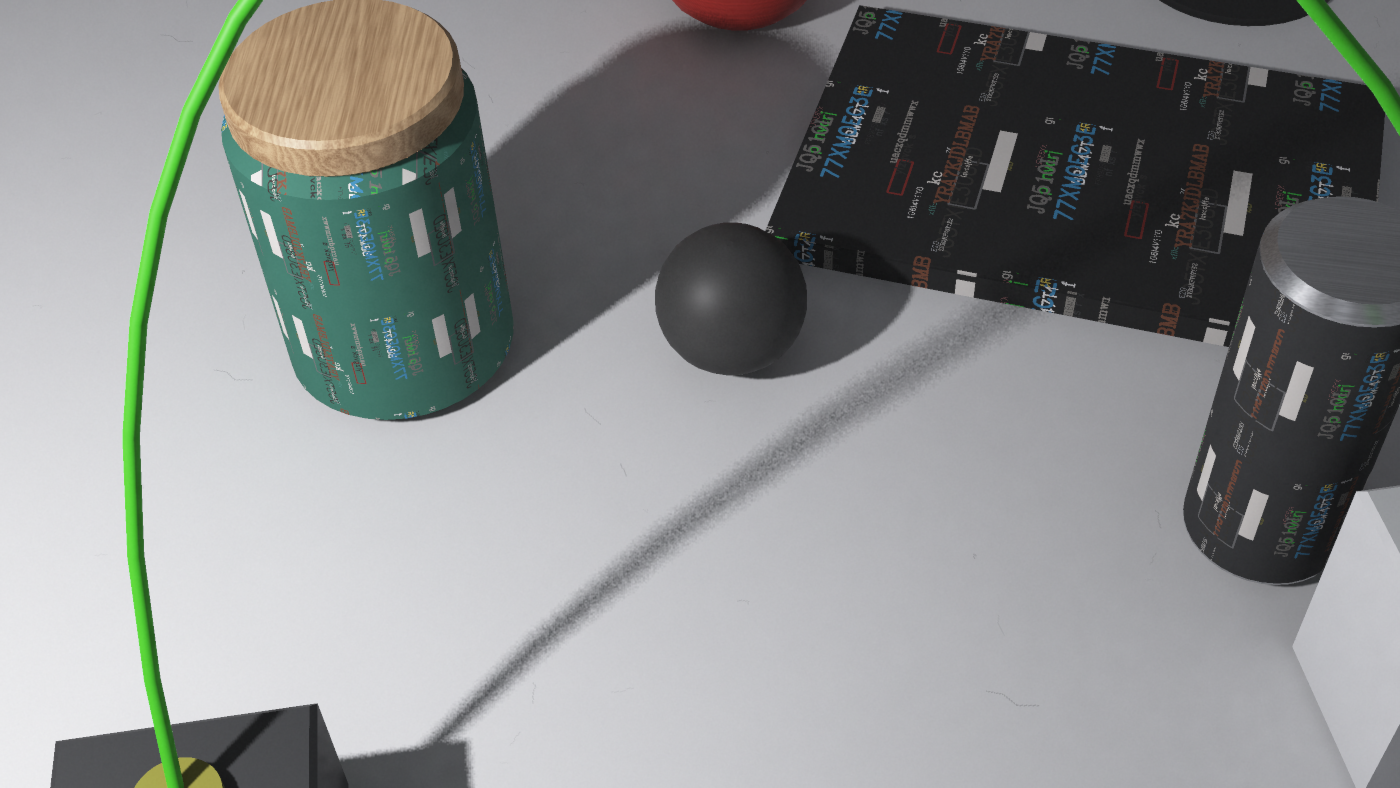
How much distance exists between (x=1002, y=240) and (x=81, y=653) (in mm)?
373

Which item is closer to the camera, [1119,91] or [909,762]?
[909,762]

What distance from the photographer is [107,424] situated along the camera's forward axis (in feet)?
2.106

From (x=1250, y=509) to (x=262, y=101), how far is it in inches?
13.58

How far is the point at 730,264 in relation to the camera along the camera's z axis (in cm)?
60.9

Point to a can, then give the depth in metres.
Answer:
(1301, 392), 0.504 metres

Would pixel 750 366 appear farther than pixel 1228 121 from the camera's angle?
No

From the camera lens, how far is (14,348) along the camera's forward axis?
67.0cm

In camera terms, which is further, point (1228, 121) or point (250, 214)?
point (1228, 121)

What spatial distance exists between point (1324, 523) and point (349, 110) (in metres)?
0.340

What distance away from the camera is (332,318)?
1.944 feet

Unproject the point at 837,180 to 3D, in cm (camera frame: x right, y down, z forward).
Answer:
(5.6, -8.8, 70.1)

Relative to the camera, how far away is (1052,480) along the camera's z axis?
0.609 m

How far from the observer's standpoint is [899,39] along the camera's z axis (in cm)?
76.2

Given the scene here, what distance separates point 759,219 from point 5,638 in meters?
0.328

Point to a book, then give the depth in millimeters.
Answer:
[1064, 170], 700 millimeters

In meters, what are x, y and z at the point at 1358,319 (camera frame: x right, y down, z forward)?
(0.184, -0.021, 0.478)

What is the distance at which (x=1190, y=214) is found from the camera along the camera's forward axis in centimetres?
68.1

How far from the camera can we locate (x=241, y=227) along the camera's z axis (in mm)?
712
